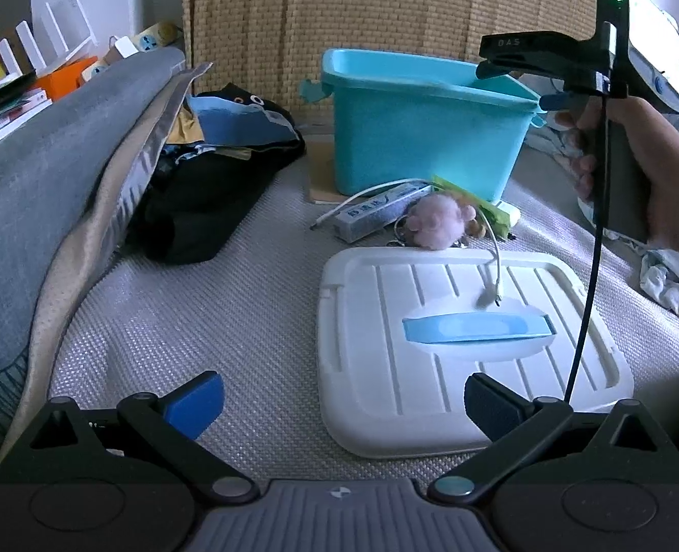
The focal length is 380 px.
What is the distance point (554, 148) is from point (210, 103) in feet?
1.802

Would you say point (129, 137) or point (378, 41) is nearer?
point (129, 137)

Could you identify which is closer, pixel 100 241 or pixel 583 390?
pixel 583 390

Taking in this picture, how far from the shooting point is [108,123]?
0.328 meters

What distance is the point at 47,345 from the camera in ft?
0.721

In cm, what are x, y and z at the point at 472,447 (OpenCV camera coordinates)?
(8.5, 11.0, 21.7)

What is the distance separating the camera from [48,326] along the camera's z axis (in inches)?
8.90

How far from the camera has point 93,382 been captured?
0.752 ft

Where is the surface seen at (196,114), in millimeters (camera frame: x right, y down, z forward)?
(-187, -211, 440)

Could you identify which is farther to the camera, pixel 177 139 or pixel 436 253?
pixel 177 139

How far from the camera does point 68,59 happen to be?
16.86 inches

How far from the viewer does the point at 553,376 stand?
0.253m

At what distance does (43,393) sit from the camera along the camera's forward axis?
0.202 meters

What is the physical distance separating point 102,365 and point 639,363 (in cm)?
46.1

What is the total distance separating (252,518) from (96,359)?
0.853 feet

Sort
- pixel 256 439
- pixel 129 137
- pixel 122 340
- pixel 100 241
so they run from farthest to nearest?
pixel 129 137
pixel 100 241
pixel 122 340
pixel 256 439

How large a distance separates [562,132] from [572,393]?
18.58 inches

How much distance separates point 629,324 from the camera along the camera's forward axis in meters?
0.304

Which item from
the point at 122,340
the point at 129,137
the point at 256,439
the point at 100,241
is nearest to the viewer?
the point at 256,439

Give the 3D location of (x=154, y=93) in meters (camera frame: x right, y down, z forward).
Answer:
(-0.255, -0.252, 0.438)

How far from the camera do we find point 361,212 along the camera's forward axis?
0.379 meters

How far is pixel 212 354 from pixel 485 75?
335mm

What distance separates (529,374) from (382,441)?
12.7cm
